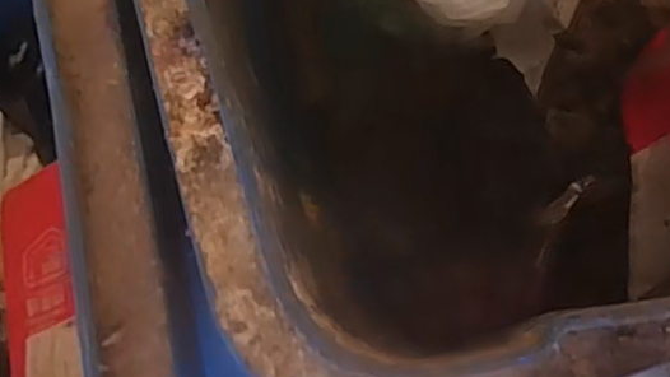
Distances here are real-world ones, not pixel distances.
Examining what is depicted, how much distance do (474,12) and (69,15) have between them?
32.3cm

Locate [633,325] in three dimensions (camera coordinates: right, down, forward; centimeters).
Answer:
(13.4, 6.2, 31.6)

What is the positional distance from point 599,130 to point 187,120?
484 mm

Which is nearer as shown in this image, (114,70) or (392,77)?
(114,70)

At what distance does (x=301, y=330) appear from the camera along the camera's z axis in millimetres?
332

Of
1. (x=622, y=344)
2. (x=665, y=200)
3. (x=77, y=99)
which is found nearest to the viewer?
(x=622, y=344)

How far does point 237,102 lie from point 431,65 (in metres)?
0.418

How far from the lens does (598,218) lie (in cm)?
73.7

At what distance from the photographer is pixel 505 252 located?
0.808 metres

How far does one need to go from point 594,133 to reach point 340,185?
0.939 feet

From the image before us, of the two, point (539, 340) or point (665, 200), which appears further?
point (665, 200)

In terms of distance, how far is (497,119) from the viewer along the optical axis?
75.2 cm

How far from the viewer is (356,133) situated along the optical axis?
814 mm

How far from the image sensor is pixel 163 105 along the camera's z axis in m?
0.377

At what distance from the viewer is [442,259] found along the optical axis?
0.846 m

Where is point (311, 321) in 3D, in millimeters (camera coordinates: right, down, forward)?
(-9, 59, 335)

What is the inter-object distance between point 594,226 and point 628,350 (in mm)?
451

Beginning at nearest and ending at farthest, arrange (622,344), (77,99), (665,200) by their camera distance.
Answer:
(622,344) → (77,99) → (665,200)

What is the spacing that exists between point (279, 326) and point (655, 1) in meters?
0.539

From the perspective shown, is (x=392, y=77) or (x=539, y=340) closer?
(x=539, y=340)

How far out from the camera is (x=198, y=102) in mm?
374

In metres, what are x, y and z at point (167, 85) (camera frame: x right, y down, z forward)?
(-0.080, -0.051, 0.379)

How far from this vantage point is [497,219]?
79.9cm
